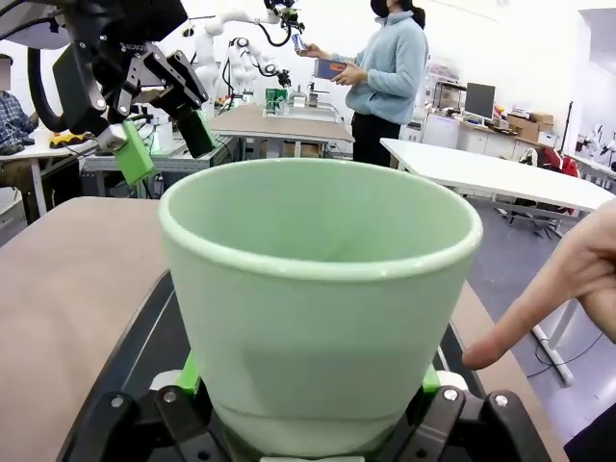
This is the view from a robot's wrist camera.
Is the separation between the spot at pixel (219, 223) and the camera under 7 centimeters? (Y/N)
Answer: N
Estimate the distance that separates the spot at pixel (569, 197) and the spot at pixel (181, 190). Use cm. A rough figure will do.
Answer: Around 121 centimeters.
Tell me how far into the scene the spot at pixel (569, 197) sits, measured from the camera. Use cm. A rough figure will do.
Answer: Depth: 91 centimeters.
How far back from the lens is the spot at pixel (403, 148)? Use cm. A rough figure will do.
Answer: Around 114 centimeters.
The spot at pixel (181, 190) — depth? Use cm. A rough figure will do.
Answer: The camera is 9 centimeters from the spot at pixel (181, 190).
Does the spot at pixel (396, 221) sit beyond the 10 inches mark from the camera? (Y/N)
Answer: N
